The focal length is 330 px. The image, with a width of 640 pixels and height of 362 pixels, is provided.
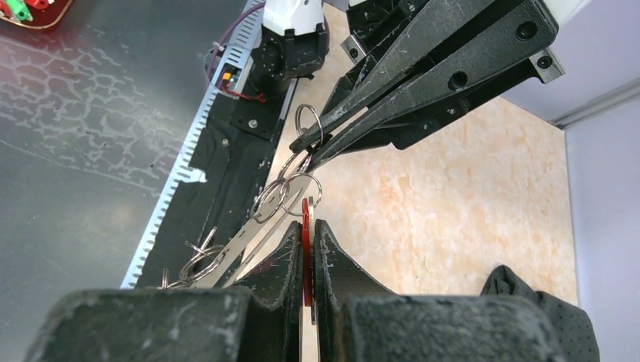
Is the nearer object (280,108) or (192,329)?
(192,329)

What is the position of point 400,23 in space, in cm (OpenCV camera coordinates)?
(4.3, -8.6, 17.5)

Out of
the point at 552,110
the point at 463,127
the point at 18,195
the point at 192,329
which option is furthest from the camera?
the point at 552,110

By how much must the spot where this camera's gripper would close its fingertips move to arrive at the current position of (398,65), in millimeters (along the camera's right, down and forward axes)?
(40, -75, 2)

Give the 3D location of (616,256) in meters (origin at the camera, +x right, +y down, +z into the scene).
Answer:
(0.619, 0.154, 0.674)

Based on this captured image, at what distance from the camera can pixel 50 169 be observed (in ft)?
1.308

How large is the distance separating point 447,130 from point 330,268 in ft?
2.181

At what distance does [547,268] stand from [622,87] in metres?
0.468

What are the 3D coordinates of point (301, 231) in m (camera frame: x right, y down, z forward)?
(-0.007, 0.019, 0.127)

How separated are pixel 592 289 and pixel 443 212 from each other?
39.9cm

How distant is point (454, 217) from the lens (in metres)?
0.624

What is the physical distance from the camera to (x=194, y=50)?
1.698 ft

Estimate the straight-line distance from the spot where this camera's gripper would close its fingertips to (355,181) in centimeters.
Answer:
42.2

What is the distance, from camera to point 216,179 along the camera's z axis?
0.471 metres

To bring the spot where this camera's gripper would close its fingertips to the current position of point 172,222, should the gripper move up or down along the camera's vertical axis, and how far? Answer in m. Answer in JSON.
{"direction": "down", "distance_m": 0.032}

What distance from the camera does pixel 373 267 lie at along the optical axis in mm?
530

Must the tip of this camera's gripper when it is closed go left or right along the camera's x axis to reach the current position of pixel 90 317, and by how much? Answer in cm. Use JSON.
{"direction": "left", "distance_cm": 1.8}

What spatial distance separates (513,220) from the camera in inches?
26.83

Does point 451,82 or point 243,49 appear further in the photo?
point 243,49

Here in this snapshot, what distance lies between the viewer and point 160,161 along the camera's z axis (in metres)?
0.449

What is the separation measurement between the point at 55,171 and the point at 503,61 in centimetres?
48.6

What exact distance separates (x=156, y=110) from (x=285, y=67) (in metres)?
0.199

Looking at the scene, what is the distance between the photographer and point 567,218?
75.2cm

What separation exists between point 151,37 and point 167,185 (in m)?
0.238

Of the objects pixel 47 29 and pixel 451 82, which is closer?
pixel 451 82

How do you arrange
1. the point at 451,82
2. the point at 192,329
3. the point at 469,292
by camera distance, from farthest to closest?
the point at 469,292, the point at 451,82, the point at 192,329

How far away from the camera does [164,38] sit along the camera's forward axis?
50.5cm
